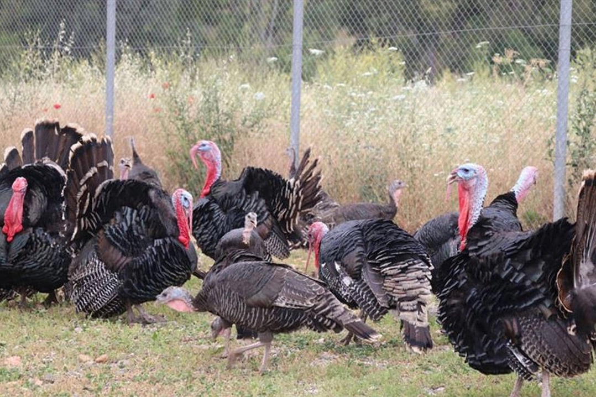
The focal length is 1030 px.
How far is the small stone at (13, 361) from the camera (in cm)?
626.6
